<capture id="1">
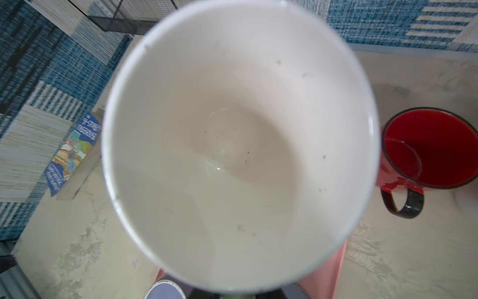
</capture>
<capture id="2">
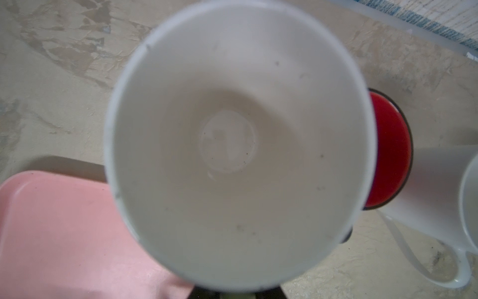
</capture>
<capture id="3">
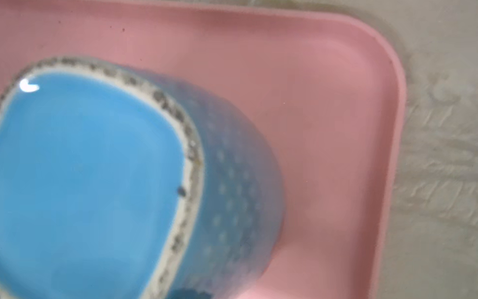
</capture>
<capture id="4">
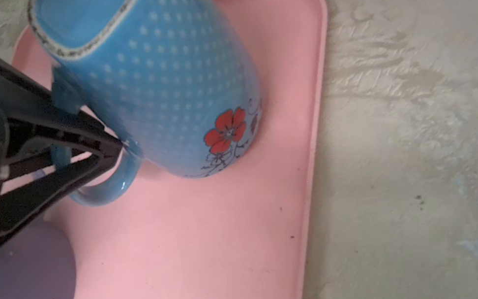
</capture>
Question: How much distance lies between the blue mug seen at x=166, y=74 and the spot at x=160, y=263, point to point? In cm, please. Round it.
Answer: Around 12 centimetres

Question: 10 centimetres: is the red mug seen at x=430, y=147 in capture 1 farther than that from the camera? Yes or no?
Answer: Yes

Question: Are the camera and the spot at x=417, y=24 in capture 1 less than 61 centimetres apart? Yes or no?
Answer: Yes

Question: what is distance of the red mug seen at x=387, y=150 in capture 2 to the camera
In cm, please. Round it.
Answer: Around 15 centimetres

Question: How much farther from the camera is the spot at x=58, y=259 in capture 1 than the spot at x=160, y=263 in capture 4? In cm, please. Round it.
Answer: 19 centimetres

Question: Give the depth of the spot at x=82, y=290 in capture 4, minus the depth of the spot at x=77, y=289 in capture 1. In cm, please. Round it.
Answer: -15 centimetres

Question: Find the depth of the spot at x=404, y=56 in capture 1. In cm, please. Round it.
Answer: Around 31 centimetres

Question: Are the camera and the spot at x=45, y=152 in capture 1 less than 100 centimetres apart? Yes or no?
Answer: Yes

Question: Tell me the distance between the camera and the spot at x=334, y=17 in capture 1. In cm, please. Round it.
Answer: Around 34 centimetres

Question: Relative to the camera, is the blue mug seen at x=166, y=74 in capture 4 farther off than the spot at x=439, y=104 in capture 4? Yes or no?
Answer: No

